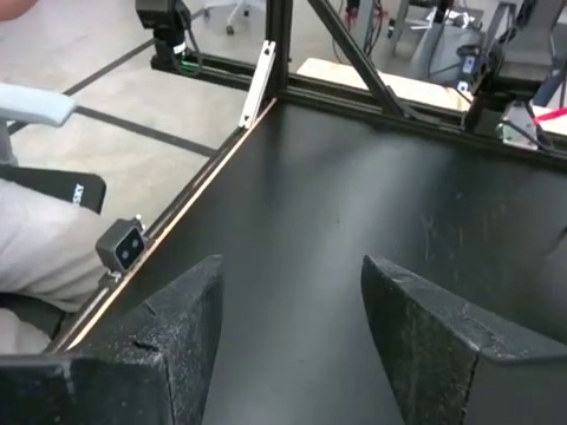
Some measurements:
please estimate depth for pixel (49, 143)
Around 2054 mm.
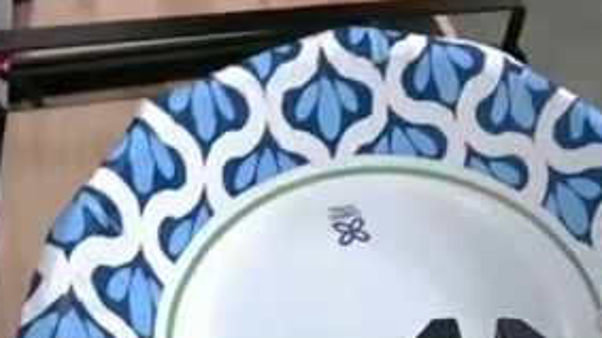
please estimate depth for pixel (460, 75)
Around 224 mm.
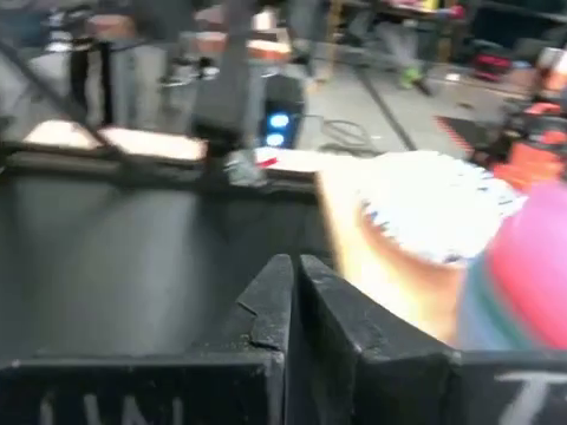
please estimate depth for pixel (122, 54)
Around 1755 mm.
